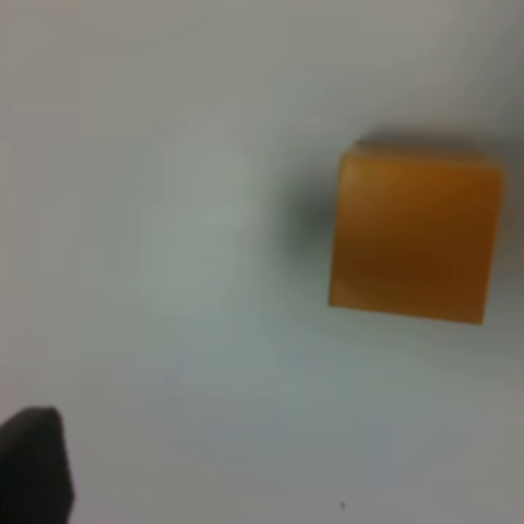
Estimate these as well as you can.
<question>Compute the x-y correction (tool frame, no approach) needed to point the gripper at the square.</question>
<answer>0.028 meters right / 0.023 meters up</answer>
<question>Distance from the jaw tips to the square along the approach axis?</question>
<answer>0.059 meters</answer>
